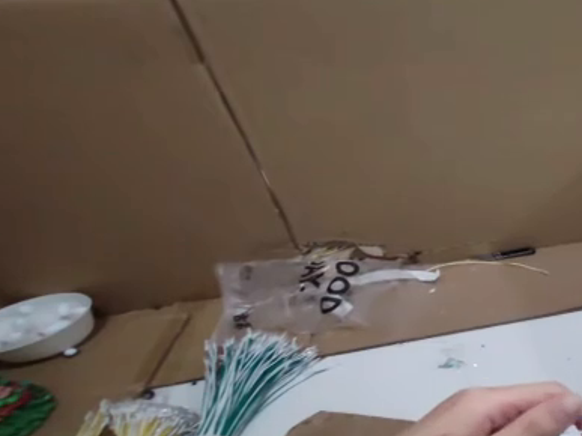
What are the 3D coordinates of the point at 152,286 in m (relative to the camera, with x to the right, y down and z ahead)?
(-0.158, 0.117, 0.726)

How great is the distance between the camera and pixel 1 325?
0.696 m

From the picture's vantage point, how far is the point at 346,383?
49.9cm

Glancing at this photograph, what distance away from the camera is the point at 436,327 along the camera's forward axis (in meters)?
0.523

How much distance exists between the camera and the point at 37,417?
0.586 m

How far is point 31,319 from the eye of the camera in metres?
0.698

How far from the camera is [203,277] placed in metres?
0.713

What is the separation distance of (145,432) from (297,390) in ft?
0.408

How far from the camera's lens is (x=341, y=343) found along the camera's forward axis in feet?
1.804

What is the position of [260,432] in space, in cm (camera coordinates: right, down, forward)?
(-2.7, 26.5, 47.9)

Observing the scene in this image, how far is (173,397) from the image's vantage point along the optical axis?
569mm

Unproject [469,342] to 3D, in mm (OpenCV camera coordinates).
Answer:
(183, 184, 492)

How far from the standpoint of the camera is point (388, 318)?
22.25 inches
